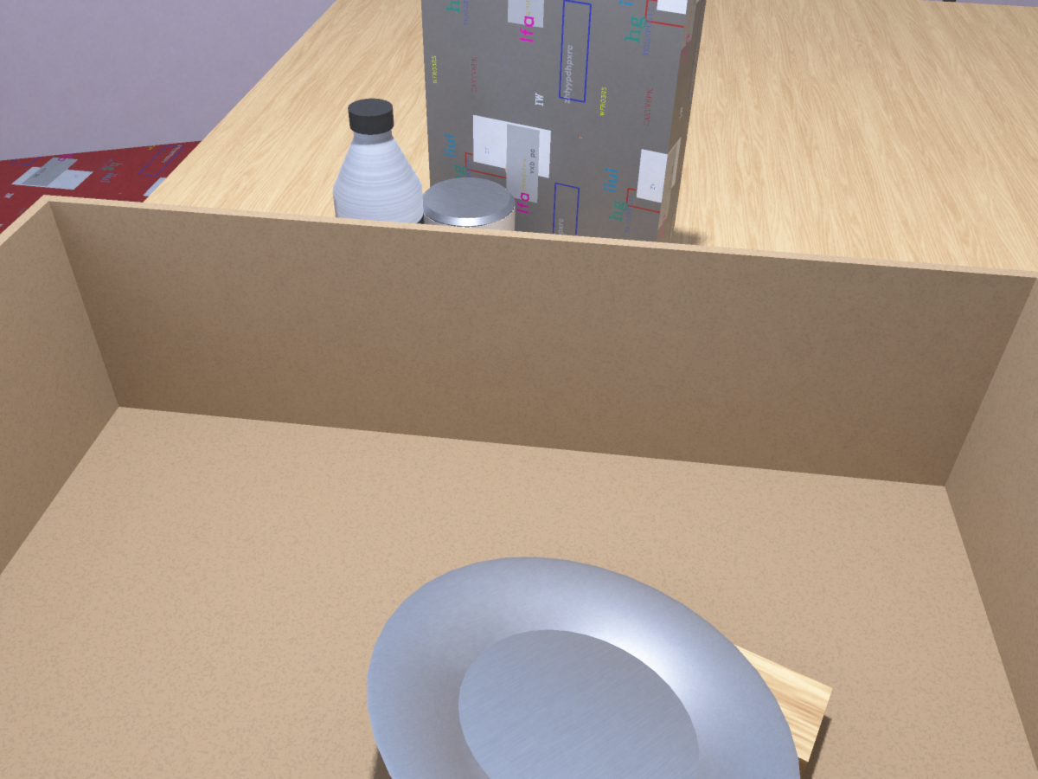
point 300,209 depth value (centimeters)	91
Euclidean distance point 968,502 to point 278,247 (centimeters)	46
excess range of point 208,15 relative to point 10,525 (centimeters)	204
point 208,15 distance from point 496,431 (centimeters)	239
